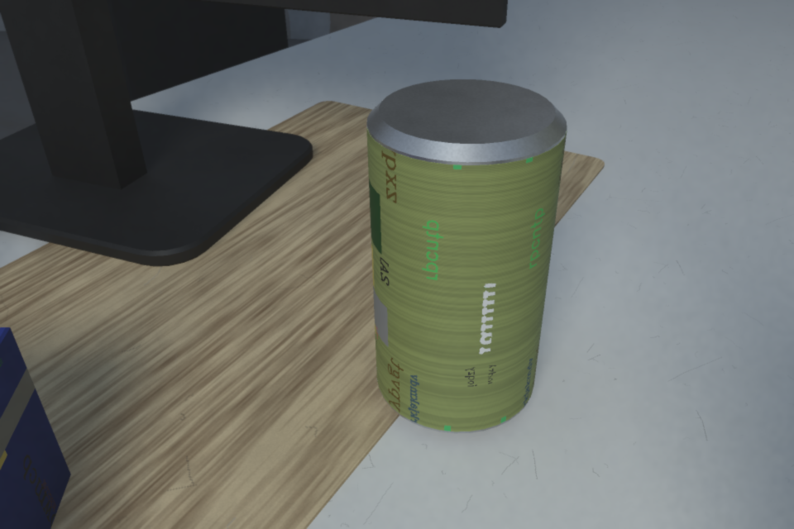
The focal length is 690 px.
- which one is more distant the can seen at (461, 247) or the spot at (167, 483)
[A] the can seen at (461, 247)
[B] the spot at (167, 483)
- B
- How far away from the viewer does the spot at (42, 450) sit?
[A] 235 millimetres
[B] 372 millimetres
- A
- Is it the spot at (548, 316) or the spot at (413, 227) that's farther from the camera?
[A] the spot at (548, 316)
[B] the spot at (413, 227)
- A
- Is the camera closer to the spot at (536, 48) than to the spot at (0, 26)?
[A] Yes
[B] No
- A
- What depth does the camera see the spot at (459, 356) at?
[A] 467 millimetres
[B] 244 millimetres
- B
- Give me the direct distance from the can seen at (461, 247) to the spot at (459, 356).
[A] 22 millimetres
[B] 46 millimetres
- B
